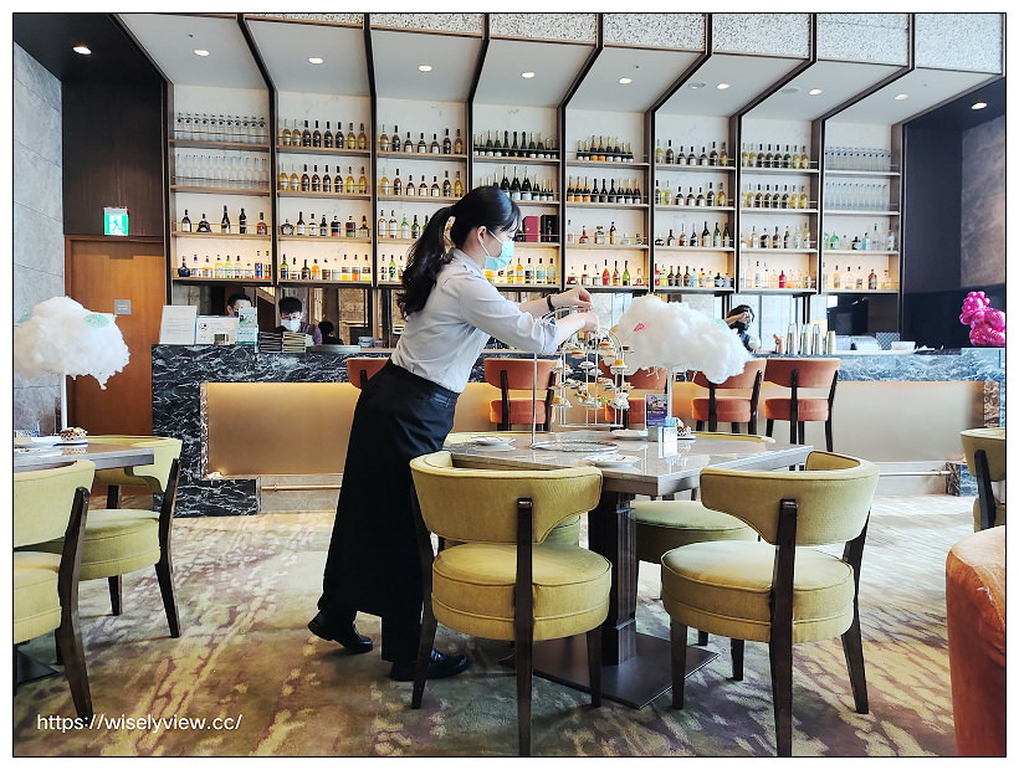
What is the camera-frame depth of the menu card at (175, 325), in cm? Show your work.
Edge pixels: (177, 305), (177, 345)
True size parallel to the image plane ≈ 27.0 cm
Size in pixels = 345 - 305 = 40 px
Focal length ≈ 740 px
Distance from the camera = focal length × true size / size in pixels = 740 × 27.0 / 40 = 499.5 cm
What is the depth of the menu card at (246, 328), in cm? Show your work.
Edge pixels: (248, 307), (246, 344)
True size parallel to the image plane ≈ 25.7 cm
Size in pixels = √((248 - 246)² + (344 - 307)²) = 37 px
Distance from the camera = focal length × true size / size in pixels = 740 × 25.7 / 37 = 514.0 cm
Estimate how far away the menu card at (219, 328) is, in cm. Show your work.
Edge pixels: (195, 326), (237, 326)
True size parallel to the image plane ≈ 28.9 cm
Size in pixels = 237 - 195 = 42 px
Distance from the camera = focal length × true size / size in pixels = 740 × 28.9 / 42 = 509.2 cm
